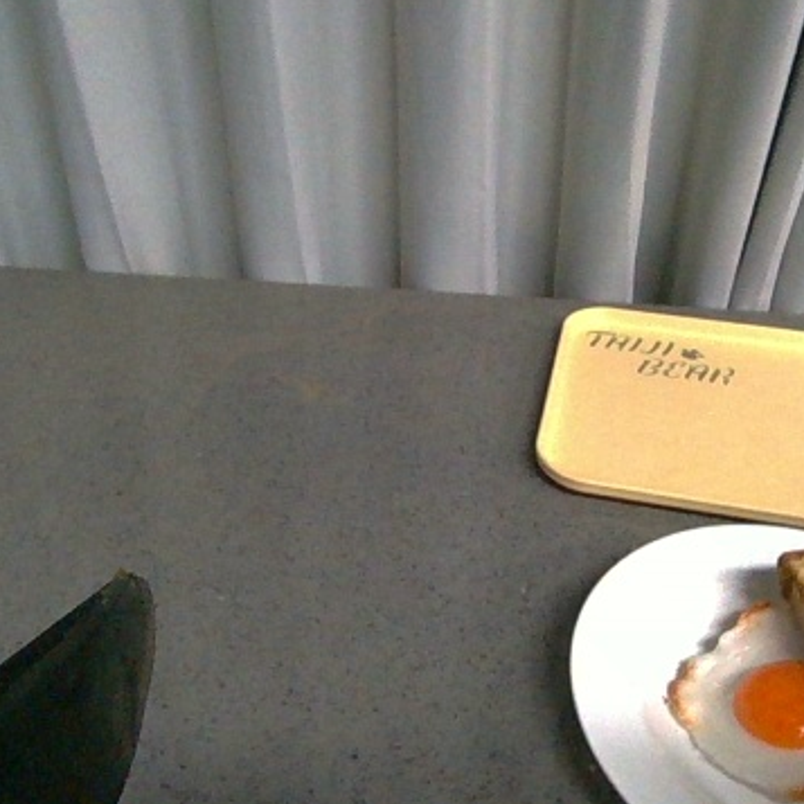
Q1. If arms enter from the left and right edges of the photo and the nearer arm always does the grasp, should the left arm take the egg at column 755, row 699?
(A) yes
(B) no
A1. B

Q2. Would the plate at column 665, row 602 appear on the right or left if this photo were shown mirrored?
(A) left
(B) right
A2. A

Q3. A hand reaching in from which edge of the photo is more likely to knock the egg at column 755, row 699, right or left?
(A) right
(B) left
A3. A

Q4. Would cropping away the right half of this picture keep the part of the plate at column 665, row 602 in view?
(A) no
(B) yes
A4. A

